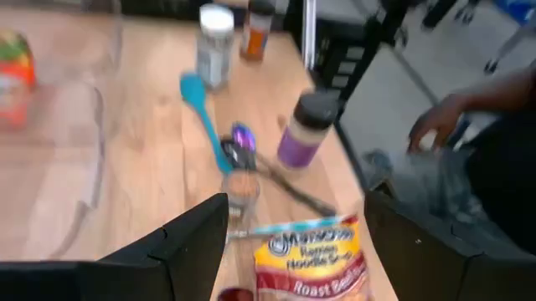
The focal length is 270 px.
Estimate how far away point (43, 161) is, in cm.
29.2
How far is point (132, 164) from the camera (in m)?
0.32
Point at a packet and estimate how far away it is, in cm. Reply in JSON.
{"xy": [310, 262], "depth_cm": 24.3}
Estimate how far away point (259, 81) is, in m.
0.47
